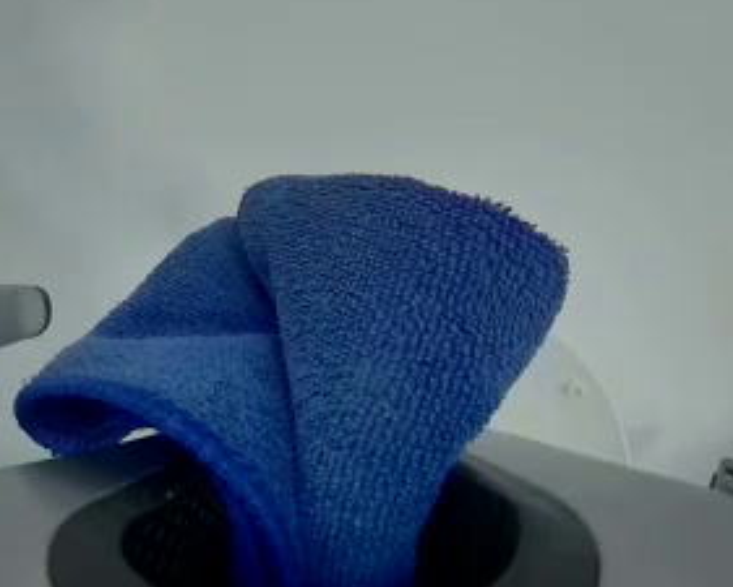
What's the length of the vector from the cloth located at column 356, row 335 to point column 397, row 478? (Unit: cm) 2.9 centimetres
